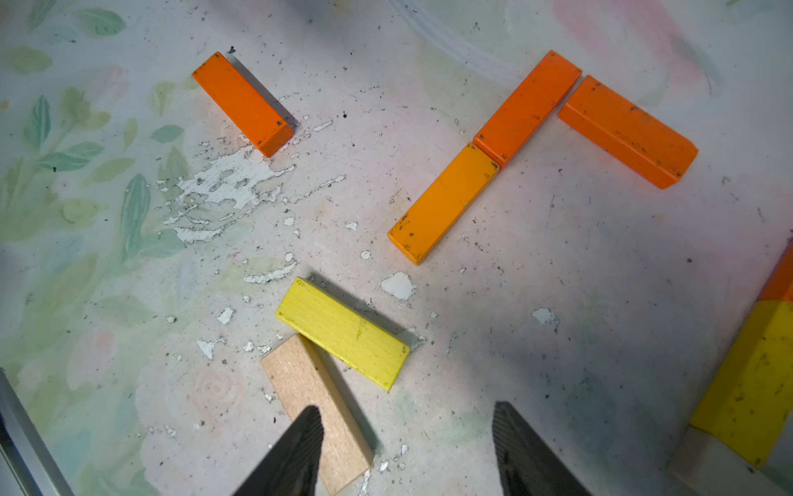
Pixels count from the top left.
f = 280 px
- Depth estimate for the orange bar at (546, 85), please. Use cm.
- 20.2 cm.
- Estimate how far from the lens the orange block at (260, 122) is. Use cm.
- 21.3 cm.
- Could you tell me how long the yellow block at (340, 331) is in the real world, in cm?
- 8.9 cm.
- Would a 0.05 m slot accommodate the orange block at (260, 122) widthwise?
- Yes.
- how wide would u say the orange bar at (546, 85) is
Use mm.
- 29 mm.
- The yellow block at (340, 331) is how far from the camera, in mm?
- 184 mm.
